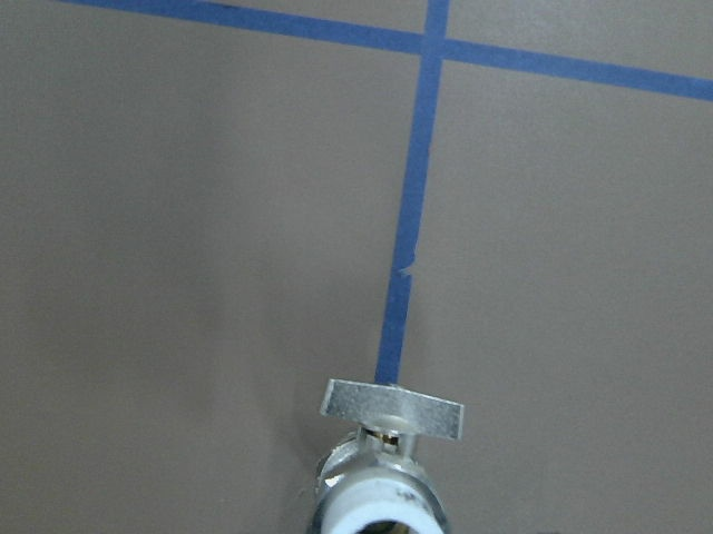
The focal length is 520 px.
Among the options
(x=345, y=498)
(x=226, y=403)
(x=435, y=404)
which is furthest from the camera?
(x=226, y=403)

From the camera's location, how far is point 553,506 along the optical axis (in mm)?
231

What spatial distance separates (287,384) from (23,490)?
4.86 inches

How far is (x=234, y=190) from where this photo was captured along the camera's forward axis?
235mm

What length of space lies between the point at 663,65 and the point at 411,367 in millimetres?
187

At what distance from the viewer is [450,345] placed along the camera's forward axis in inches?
9.20

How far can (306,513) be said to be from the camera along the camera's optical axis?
0.745 ft

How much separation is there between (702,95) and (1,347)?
0.342 m

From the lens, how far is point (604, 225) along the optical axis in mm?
239

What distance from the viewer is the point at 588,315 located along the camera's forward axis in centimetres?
23.7

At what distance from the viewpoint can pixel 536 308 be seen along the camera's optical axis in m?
0.236

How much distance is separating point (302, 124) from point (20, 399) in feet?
0.574

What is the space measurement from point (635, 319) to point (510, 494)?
3.85 inches

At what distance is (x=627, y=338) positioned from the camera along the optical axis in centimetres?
23.7

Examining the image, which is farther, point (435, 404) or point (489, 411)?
point (489, 411)

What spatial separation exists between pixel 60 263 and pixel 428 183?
16.9 centimetres

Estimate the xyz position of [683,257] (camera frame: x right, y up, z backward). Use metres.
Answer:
(0.152, 0.005, -0.240)

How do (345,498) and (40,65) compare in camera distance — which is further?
(40,65)

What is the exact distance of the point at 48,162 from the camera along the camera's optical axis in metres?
0.233

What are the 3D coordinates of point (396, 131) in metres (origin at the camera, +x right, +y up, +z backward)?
(0.018, 0.064, -0.239)

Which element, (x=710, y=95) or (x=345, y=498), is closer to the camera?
(x=345, y=498)

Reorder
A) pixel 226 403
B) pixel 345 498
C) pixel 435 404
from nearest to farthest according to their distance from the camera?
pixel 345 498 → pixel 435 404 → pixel 226 403

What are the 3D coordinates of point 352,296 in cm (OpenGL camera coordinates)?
(-0.2, -1.2, -23.4)
